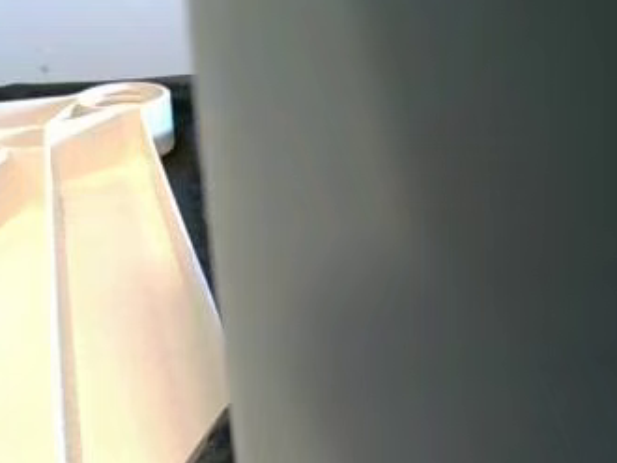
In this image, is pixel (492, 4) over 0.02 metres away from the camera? yes
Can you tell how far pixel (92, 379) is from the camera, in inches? 8 inches
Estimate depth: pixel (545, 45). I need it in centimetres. 4 centimetres
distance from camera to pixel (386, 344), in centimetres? 5 centimetres
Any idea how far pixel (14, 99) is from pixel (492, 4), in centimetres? 51 centimetres
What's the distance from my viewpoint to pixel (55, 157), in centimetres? 36 centimetres
